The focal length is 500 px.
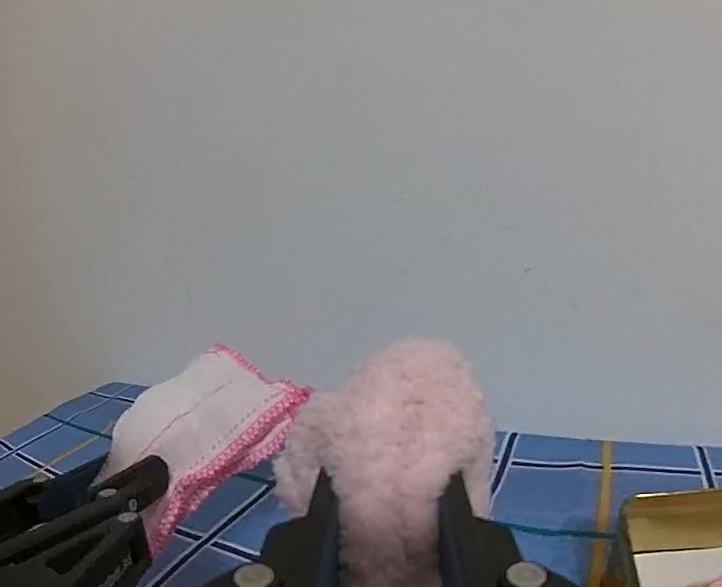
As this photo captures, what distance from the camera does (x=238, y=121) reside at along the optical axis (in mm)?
386

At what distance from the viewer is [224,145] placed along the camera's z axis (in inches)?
15.59

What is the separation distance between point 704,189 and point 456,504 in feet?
0.943

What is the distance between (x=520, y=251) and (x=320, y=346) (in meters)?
0.179

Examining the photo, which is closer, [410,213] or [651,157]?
[651,157]

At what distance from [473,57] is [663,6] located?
138 millimetres

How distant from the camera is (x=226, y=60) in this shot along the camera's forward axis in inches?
14.85

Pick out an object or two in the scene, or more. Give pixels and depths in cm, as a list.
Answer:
- pink fluffy cloth (392,452): 10.7 cm

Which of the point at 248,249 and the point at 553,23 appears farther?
the point at 248,249

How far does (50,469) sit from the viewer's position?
0.364 meters

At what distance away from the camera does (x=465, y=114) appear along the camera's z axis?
0.315 m

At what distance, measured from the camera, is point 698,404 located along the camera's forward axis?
0.962 ft

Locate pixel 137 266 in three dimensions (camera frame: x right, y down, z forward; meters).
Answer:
(-0.229, -0.032, 0.470)

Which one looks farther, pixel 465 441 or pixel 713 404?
pixel 713 404

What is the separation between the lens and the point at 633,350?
12.05 inches

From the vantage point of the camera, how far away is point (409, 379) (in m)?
0.118

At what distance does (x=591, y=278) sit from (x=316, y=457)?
26.1 centimetres

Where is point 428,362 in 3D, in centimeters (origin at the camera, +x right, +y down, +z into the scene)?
(1.7, 1.7, 12.2)
